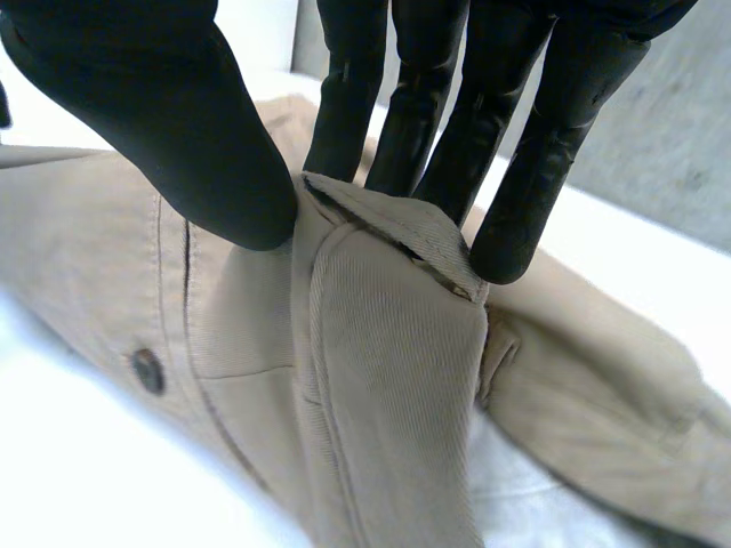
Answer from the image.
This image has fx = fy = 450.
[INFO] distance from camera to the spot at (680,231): 61.8cm
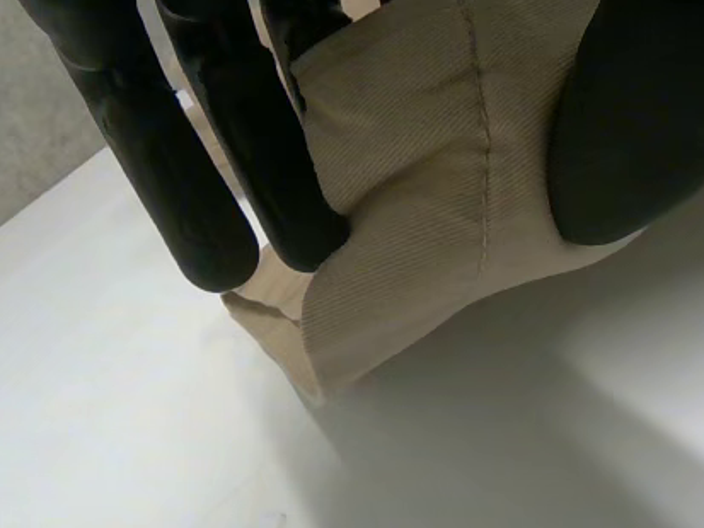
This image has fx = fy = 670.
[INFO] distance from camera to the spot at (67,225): 56.7cm
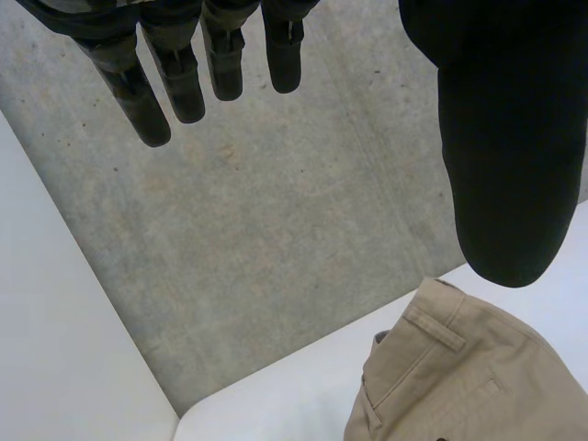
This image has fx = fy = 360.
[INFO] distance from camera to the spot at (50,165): 64.2cm
